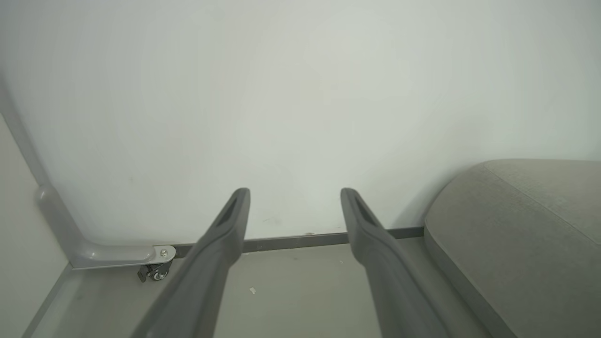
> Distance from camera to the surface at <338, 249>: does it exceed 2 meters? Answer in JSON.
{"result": false}
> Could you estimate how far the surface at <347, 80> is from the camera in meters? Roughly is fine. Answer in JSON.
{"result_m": 0.42}
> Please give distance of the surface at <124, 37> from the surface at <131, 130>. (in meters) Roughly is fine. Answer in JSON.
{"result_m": 0.15}
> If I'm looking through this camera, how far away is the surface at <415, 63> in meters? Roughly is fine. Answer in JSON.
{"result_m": 0.43}
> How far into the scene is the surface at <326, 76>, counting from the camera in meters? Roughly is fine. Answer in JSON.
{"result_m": 0.41}
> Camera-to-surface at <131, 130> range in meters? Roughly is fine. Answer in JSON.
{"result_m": 0.39}
